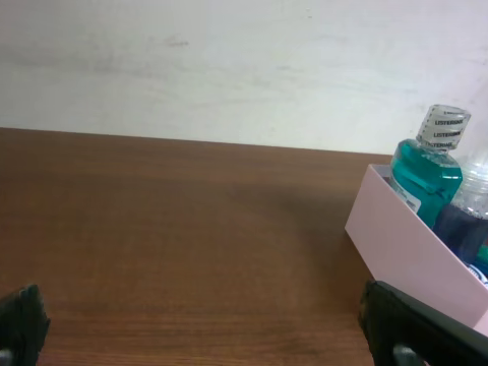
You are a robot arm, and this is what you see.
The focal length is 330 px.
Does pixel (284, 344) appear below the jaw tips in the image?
yes

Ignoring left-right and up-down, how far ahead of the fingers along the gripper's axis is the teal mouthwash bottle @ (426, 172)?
~0.205 metres

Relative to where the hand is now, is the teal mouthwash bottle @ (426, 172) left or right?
right

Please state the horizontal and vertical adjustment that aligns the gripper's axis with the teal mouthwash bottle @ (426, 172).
right: 0.201 metres; down: 0.051 metres

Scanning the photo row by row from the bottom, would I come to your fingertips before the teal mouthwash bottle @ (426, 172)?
yes

